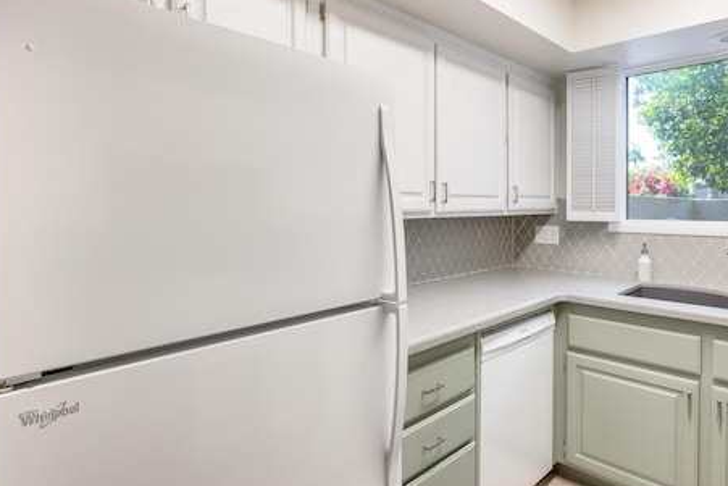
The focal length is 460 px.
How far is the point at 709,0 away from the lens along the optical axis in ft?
5.53

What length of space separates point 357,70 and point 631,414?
1.86m

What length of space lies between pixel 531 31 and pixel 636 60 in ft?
2.66

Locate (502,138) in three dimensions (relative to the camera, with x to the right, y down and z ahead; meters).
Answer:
(0.73, -0.55, 2.31)

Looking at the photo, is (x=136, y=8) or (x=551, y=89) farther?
(x=551, y=89)

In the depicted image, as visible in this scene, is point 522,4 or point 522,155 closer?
point 522,4

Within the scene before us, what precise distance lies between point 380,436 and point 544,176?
2.03 metres

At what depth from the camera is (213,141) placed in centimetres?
83

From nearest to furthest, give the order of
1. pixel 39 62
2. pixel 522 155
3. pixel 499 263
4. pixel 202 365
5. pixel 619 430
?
pixel 39 62, pixel 202 365, pixel 619 430, pixel 522 155, pixel 499 263

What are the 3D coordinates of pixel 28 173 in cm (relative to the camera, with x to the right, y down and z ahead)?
(-44, -10, 68)

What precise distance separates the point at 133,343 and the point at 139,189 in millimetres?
237

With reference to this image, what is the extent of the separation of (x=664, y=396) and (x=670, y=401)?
0.03m

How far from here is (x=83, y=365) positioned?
762 millimetres

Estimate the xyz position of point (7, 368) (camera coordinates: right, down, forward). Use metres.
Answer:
(-0.46, 0.16, 0.69)

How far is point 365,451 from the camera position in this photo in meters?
1.10

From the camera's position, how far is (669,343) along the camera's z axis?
1.80 metres

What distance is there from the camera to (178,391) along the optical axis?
2.69 feet

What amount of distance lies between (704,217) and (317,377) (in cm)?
230

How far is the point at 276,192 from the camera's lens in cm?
90

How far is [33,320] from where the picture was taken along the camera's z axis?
27.6 inches

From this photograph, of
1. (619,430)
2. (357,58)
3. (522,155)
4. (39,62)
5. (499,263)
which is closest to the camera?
(39,62)

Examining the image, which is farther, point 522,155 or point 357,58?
point 522,155

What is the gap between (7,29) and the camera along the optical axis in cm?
66
